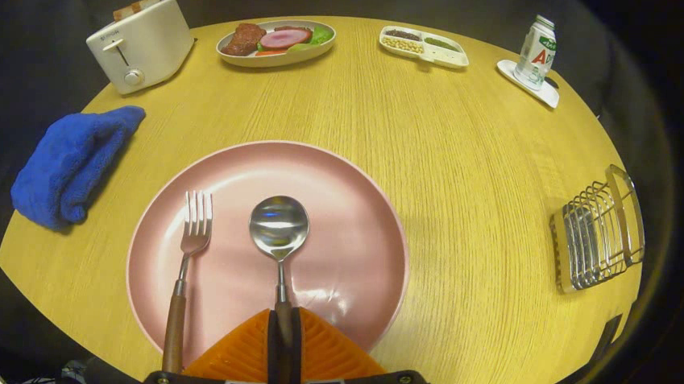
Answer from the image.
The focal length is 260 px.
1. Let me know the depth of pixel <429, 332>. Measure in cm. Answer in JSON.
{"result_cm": 15.6}
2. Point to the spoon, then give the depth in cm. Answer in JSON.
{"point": [279, 228], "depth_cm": 18.5}
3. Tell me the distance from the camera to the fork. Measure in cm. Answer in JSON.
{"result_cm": 18.0}
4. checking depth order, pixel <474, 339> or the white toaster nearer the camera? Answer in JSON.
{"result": "pixel <474, 339>"}
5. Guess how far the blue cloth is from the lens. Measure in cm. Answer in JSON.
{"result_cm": 16.6}
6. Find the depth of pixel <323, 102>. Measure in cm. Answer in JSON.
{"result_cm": 30.1}
